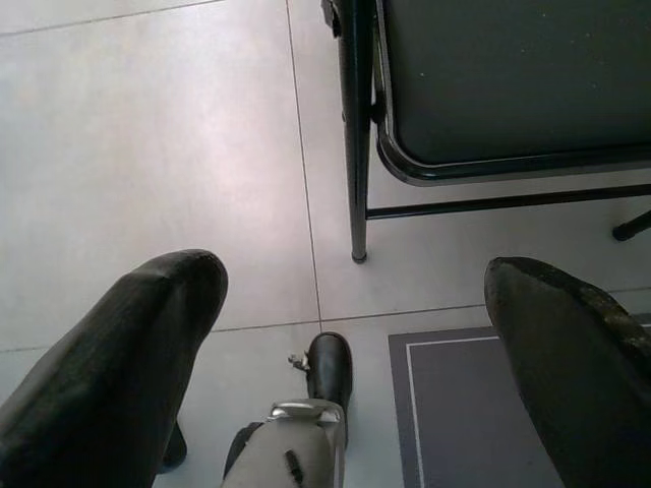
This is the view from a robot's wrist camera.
From the spot at 557,304, how far is the grey mat at 459,406 in cm? 63.5
What distance is the spot at 50,22 from the camera at in cm? 75.6
Could you estimate how far the grey mat at 459,406 is from the camera in cm? 63.7
At what distance from the camera does the spot at 557,304 appear in cm? 7.5
What's the as-the-crow-flies distance from the spot at 283,220 to the spot at 377,474 in cm? 42.6
What distance separates the spot at 176,330 from the camera in cm? 7.7
does the spot at 283,220 sit further than 50 cm away from the lens yes
